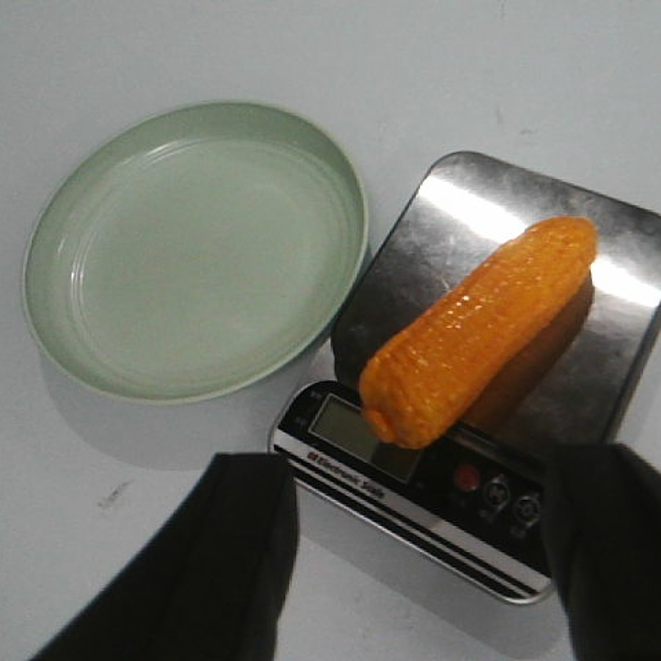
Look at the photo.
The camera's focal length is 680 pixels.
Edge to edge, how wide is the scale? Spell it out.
one hundred thirty-eight millimetres
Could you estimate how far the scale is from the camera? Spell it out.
three hundred one millimetres
